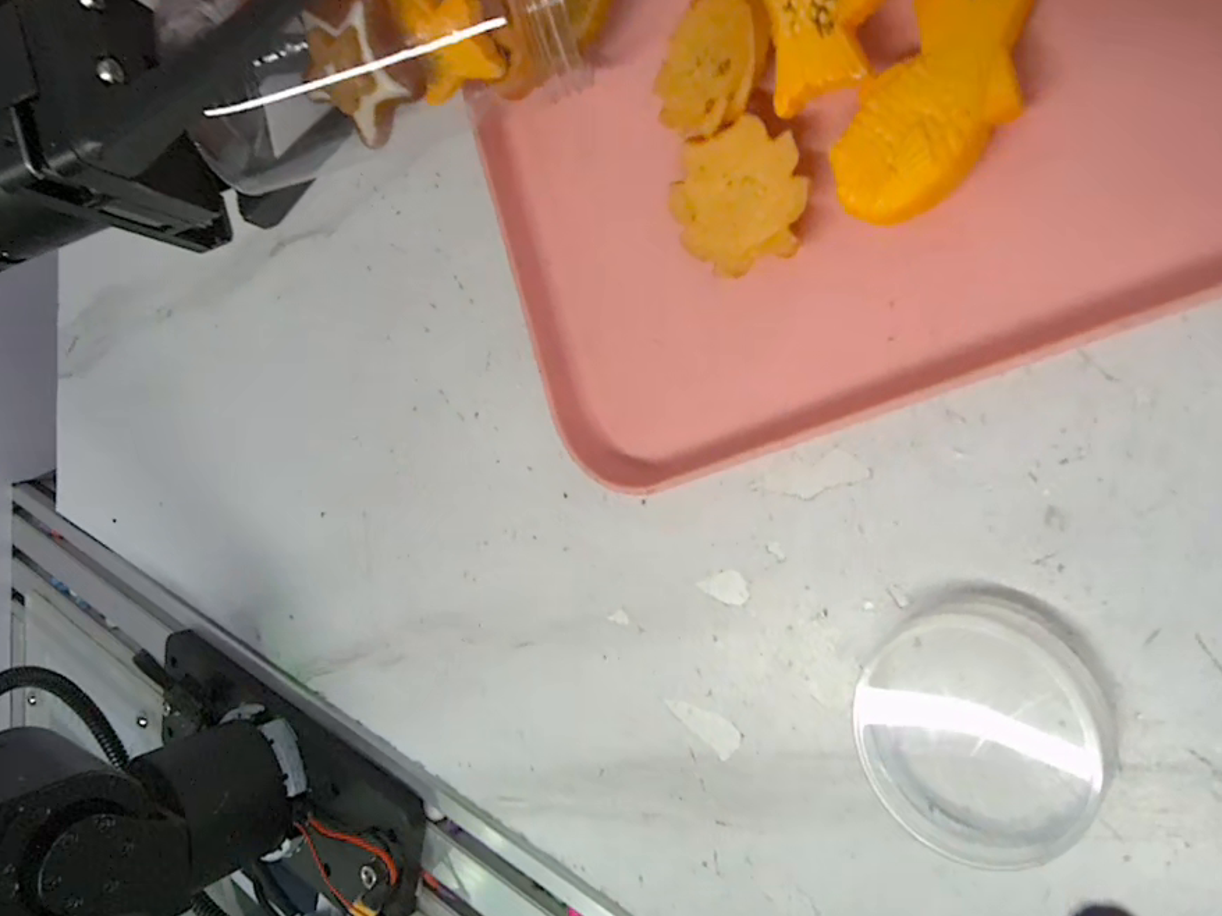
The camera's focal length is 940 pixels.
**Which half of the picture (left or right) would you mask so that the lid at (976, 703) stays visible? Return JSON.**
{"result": "left"}

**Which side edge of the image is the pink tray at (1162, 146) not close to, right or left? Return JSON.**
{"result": "left"}

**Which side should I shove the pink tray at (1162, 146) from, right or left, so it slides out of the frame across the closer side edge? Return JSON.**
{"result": "left"}

